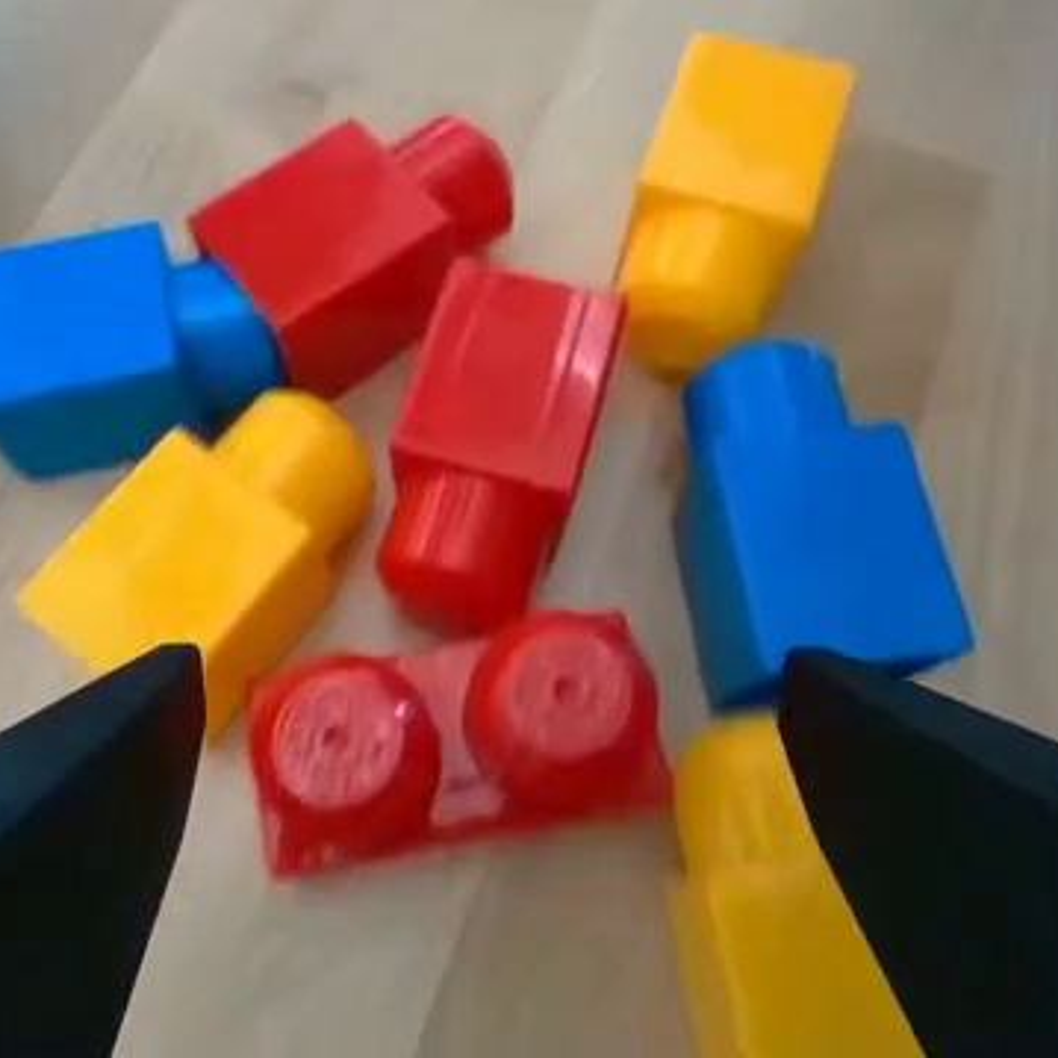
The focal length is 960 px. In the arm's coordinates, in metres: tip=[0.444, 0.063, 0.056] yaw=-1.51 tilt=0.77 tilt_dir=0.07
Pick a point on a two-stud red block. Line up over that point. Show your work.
Two-stud red block: at (455, 732)
Going straight down, the gripper lands at: (478, 748)
Error right in the picture: about -0.003 m
Error up in the picture: about 0.003 m
Picture right, in the arm's axes = (cos(yaw), sin(yaw)) = (cos(-1.51), sin(-1.51)) = (0.061, -0.998)
Picture up, in the arm's axes = (-sin(yaw), cos(yaw)) = (0.998, 0.061)
Move = error right * picture right + error up * picture up = -0.003 * (0.061, -0.998) + 0.003 * (0.998, 0.061) = (0.003, 0.003) m
Goal = tip + move = (0.444, 0.063) + (0.003, 0.003) = (0.447, 0.066) m
Length of the move = sqrt(0.003^2 + 0.003^2) = 0.004 m
Lined up before moving (within 0.02 m)? 0.004 < 0.02, so yes
